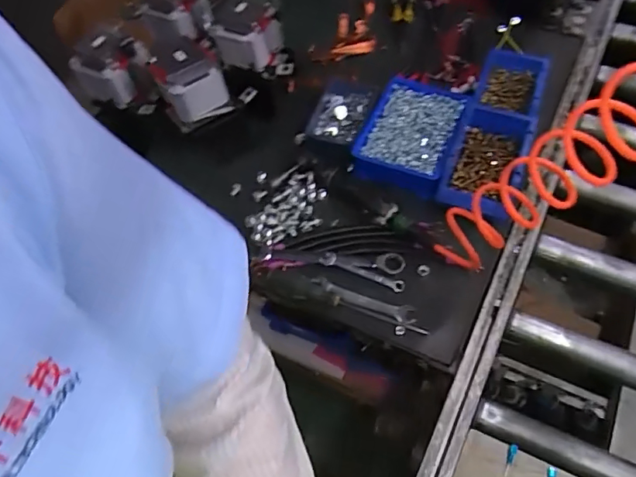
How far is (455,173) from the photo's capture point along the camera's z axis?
0.772 metres

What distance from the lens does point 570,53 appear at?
92.7 cm

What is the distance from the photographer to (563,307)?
110.1 cm

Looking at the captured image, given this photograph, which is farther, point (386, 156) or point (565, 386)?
point (565, 386)

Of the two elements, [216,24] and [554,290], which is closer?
[216,24]

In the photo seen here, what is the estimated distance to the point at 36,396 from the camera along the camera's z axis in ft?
0.595

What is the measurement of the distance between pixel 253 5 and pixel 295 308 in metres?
0.482

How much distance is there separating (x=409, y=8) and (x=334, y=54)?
172 millimetres

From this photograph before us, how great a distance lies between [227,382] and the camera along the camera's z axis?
0.323m

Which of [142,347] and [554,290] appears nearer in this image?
[142,347]

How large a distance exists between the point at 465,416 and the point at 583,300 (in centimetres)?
66.2

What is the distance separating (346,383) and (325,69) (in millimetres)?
639

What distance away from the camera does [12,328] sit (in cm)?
17.5

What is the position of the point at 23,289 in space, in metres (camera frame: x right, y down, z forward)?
(-0.100, 0.018, 0.178)

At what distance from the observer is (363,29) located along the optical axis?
39.56 inches

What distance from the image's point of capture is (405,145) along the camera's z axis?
2.589 feet

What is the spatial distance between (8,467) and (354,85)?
825 millimetres

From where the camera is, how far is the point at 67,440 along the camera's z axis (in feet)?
0.618

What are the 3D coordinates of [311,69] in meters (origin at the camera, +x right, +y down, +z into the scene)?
(-0.010, -0.324, 0.964)

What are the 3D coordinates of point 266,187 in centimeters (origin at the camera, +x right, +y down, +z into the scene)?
(-8.2, -8.3, 82.9)

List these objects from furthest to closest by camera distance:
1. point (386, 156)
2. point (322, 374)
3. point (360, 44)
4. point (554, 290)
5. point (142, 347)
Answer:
point (554, 290)
point (322, 374)
point (360, 44)
point (386, 156)
point (142, 347)

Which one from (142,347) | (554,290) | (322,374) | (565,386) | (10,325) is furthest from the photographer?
(554,290)

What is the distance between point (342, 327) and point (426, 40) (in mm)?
584
